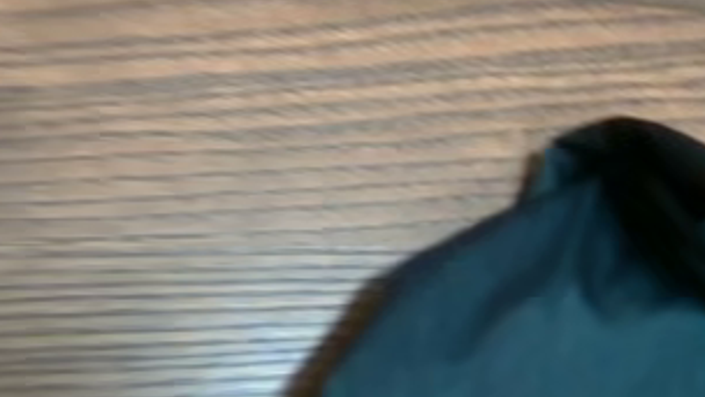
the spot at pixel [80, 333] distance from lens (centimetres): 15.7
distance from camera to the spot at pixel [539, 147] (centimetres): 21.2
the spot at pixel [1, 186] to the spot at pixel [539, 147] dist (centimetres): 13.8
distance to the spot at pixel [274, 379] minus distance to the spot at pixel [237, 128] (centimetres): -2.5
